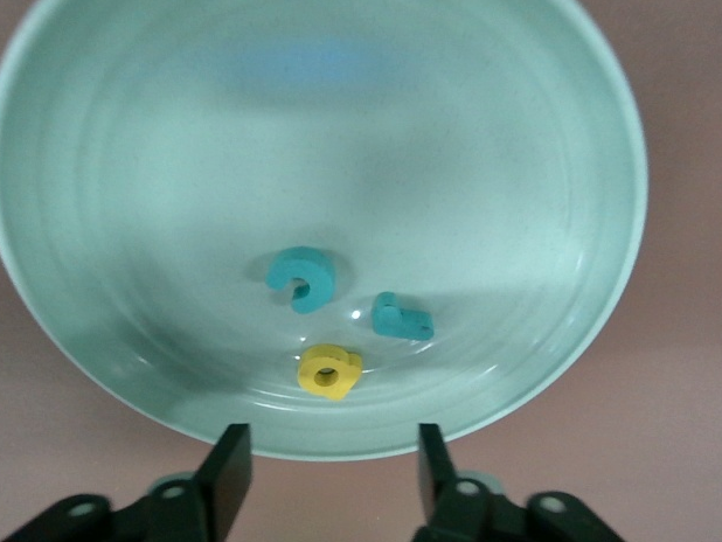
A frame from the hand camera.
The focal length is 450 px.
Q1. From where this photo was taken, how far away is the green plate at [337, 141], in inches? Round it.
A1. 6 inches

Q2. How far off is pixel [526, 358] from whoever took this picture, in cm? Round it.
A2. 18 centimetres

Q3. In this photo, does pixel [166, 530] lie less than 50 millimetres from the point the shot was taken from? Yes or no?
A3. no

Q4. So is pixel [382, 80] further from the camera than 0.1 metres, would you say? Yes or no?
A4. yes

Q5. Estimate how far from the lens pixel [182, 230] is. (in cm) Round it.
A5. 16 centimetres

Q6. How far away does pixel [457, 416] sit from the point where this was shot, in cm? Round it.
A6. 19 centimetres

